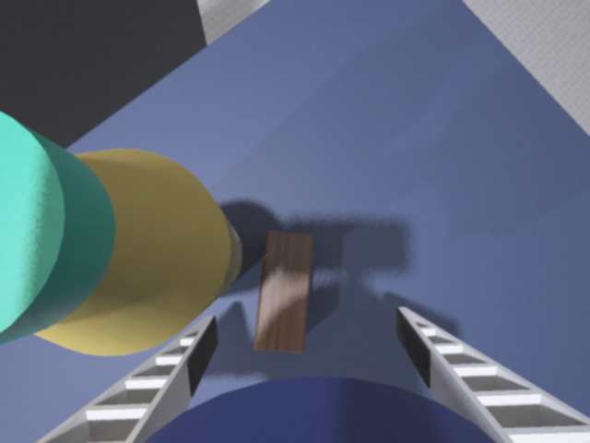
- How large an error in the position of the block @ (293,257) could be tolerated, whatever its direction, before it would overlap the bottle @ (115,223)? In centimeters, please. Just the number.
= 1.3
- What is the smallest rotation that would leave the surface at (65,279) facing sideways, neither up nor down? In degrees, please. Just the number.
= 0
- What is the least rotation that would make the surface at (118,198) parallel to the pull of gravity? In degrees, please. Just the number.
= 24
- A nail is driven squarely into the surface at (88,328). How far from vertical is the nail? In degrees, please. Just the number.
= 66
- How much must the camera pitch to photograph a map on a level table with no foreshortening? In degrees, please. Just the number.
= 10
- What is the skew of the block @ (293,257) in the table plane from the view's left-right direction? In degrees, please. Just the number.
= 85
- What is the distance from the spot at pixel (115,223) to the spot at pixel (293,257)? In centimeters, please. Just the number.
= 13.3
